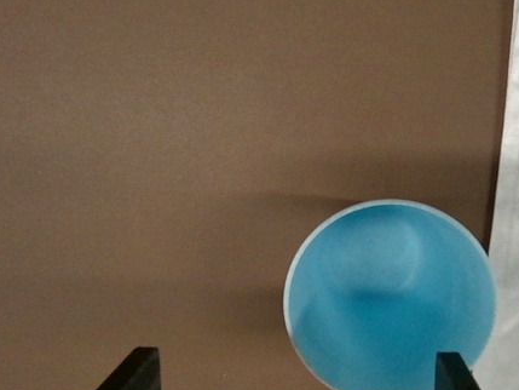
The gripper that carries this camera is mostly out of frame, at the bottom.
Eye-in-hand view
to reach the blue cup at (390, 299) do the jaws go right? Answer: yes
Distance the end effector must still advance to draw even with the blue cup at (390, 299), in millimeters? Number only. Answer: 84
